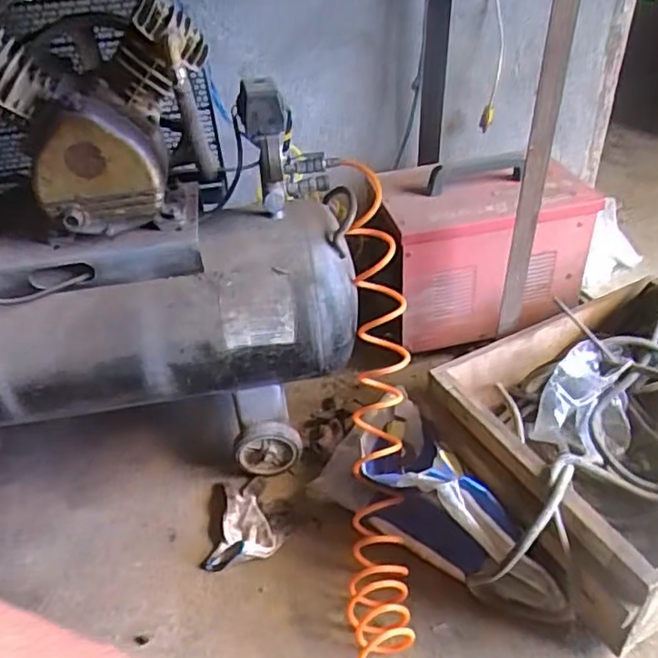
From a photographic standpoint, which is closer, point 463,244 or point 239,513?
point 239,513

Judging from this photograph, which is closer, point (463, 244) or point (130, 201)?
point (130, 201)

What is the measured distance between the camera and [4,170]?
1039 mm

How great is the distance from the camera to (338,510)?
3.392 feet

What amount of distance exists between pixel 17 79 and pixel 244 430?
2.009 ft

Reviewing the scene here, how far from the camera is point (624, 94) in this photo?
7.013 feet

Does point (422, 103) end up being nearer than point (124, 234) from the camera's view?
No

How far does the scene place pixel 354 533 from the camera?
99.1cm

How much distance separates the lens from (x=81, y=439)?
4.019 ft

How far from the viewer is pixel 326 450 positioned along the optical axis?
113.0cm

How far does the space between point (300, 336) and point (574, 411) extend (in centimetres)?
47.6

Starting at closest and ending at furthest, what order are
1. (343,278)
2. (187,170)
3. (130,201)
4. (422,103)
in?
(130,201), (343,278), (187,170), (422,103)

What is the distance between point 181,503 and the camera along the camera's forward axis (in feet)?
3.526

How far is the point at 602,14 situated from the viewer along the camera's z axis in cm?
139.4

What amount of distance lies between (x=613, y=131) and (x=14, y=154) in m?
1.938

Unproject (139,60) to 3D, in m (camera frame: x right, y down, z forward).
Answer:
(-0.240, -0.340, 0.803)

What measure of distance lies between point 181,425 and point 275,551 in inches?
14.23

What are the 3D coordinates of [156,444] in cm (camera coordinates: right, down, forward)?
(-33.3, 22.4, 122.5)

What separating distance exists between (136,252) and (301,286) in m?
0.239

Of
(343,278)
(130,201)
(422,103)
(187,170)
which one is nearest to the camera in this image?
(130,201)

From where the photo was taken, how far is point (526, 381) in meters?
1.145

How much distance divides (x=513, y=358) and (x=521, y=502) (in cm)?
30.8

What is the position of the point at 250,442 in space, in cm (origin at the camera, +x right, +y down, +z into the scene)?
(-13.1, 18.9, 105.9)
